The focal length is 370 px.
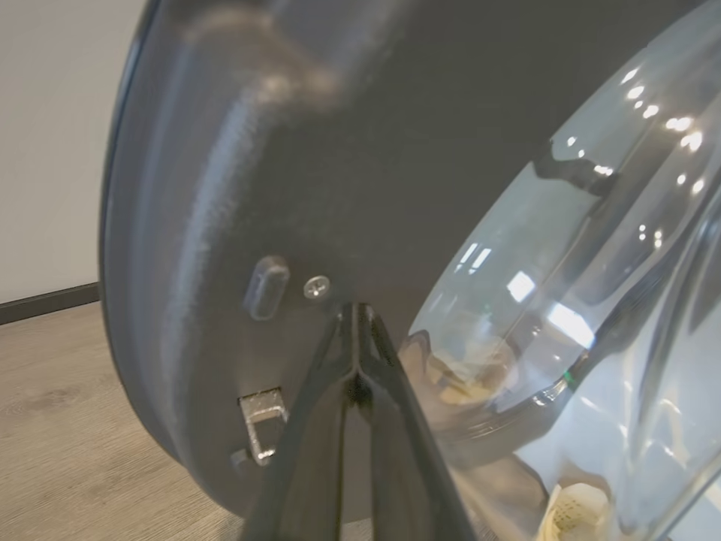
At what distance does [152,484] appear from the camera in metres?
0.521

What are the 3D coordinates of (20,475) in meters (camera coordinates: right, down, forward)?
(-0.470, 0.284, 0.485)

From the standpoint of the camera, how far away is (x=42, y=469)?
0.498m

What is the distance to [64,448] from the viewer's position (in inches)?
20.61

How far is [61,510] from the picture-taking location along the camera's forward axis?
470mm

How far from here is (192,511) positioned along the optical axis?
50.6cm

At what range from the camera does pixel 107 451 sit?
1.751 feet

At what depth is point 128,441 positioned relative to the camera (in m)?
0.552

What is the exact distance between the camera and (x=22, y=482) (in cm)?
47.9

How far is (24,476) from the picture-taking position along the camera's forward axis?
486 mm
